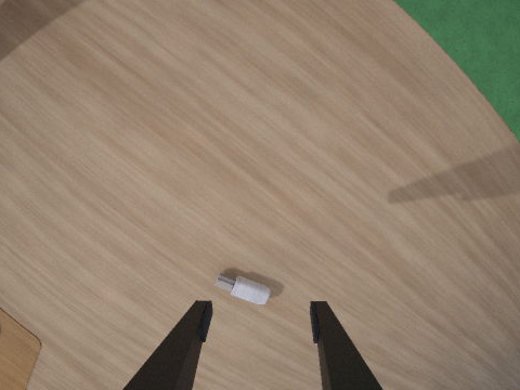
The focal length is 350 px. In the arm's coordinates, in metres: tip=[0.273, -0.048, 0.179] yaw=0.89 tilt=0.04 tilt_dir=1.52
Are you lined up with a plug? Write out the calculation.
Plug: pixel (243, 288)
Where the gripper would land: (262, 235)
Offset right in the image ≈ -0.017 m
Offset up in the image ≈ -0.043 m
Image right, in the arm's axes = (cos(yaw), sin(yaw)) = (cos(0.89), sin(0.89)) = (0.629, 0.777)
Image up, in the arm's axes = (-sin(yaw), cos(yaw)) = (-0.777, 0.629)
Move = offset right × image right + offset up × image up = -0.017 × (0.629, 0.777) + (-0.043) × (-0.777, 0.629) = (0.023, -0.040) m
Target = tip + move = (0.273, -0.048) + (0.023, -0.040) = (0.296, -0.088) m
Distance to move = √(0.023² + (-0.040)²) = 0.046 m
Lined up (within 0.02 m)? 0.046 ≥ 0.02, so no
